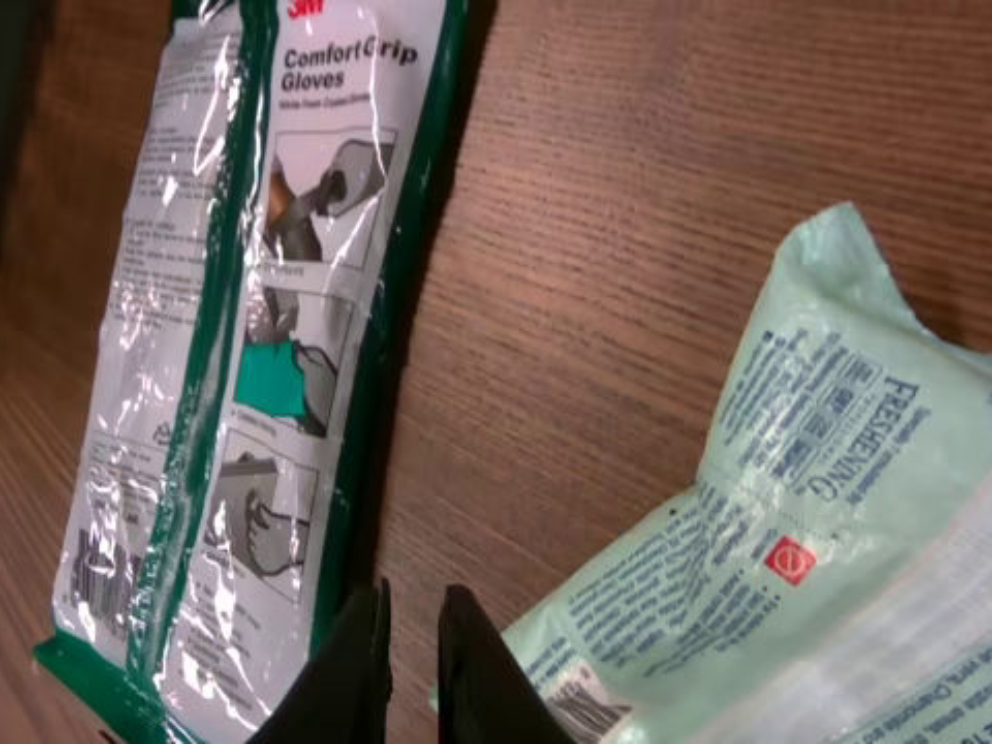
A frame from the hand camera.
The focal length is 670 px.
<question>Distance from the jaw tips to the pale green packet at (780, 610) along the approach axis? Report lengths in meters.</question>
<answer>approx. 0.015 m</answer>
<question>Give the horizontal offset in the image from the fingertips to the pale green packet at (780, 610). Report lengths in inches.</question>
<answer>2.5 in right</answer>
